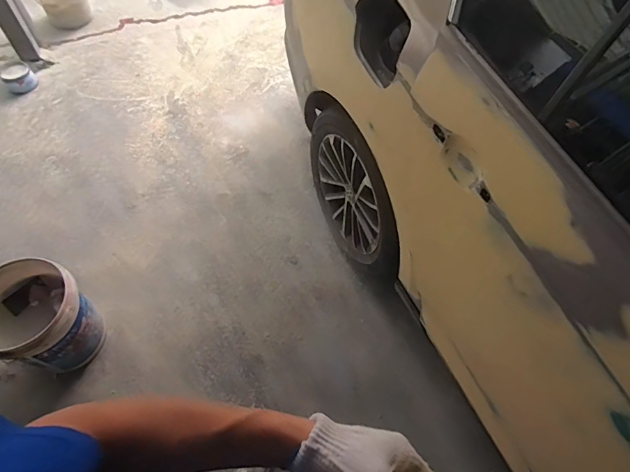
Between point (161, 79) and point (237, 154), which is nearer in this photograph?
point (237, 154)

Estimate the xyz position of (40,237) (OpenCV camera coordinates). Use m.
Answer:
(-1.184, 0.008, 1.719)

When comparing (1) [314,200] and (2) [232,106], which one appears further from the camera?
(2) [232,106]

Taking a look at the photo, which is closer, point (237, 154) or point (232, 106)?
point (237, 154)

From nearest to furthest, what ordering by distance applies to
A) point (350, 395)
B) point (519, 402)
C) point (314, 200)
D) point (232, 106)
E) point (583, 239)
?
point (583, 239) → point (519, 402) → point (350, 395) → point (314, 200) → point (232, 106)

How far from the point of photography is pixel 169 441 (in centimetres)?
35.0

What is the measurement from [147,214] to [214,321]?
24.46 inches

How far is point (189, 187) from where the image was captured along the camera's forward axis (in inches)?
74.28

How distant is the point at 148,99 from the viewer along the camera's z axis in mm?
2168

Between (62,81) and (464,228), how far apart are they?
2.297m

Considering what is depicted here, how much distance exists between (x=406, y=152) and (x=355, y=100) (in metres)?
0.231

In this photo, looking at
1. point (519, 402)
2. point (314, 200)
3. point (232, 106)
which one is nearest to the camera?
point (519, 402)

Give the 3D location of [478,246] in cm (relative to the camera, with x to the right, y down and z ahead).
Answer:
(41.2, 2.6, 102.8)

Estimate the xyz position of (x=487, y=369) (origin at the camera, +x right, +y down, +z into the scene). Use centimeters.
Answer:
(44.4, 34.4, 105.0)

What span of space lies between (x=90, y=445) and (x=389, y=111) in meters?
0.945

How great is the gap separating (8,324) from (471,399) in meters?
1.449

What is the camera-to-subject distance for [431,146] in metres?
1.026

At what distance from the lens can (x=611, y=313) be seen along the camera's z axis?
2.178 ft

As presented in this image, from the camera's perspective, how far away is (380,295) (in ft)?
5.305

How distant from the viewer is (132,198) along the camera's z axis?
1.845m

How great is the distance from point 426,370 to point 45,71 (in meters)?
2.498

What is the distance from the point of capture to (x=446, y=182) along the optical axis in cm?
103.7

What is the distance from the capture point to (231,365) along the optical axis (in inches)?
58.56
